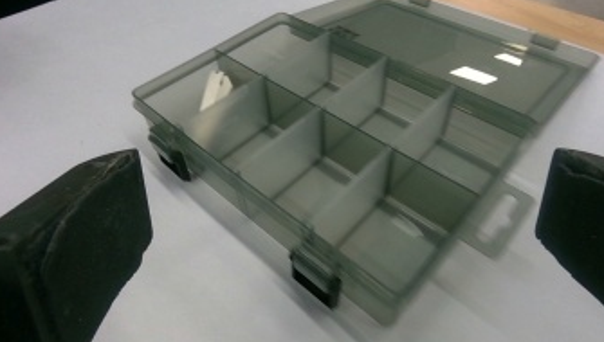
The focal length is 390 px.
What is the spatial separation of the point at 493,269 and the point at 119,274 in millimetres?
179

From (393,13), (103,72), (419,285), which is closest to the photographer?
(419,285)

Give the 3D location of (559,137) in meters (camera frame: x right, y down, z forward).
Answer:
(0.169, -0.022, 0.249)

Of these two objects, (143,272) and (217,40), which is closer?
(143,272)

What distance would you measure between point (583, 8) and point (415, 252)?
1933mm

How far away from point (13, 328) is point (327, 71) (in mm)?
258

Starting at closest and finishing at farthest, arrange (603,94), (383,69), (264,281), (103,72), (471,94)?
1. (264,281)
2. (471,94)
3. (383,69)
4. (603,94)
5. (103,72)

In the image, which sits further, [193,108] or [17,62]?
[17,62]

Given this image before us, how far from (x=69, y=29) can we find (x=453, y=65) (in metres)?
0.356

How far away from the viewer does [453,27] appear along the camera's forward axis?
0.336 m

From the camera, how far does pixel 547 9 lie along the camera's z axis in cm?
39.1

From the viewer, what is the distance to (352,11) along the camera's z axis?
0.363 metres

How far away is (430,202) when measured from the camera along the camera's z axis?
204 millimetres

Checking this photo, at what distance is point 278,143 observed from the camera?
205 mm

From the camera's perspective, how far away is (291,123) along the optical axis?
9.93 inches

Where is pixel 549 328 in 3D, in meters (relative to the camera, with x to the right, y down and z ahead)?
(0.113, 0.072, 0.174)

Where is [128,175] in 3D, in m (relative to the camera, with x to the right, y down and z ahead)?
(-0.034, 0.001, 0.079)

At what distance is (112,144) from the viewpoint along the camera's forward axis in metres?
0.268

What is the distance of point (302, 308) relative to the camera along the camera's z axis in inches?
7.42

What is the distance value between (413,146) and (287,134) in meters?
0.073

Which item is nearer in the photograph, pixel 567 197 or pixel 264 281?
pixel 567 197

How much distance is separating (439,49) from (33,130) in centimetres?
31.5

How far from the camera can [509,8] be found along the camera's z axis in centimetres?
39.5
